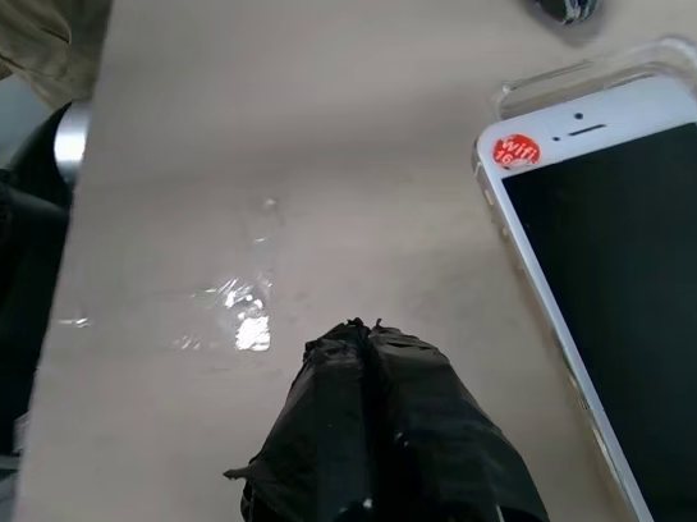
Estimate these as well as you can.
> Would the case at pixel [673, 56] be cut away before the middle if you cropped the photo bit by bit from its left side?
No
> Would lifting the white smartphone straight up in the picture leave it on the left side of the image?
No
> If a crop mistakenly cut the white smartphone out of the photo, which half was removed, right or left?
Right
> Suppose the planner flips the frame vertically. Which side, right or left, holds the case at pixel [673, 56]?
Right
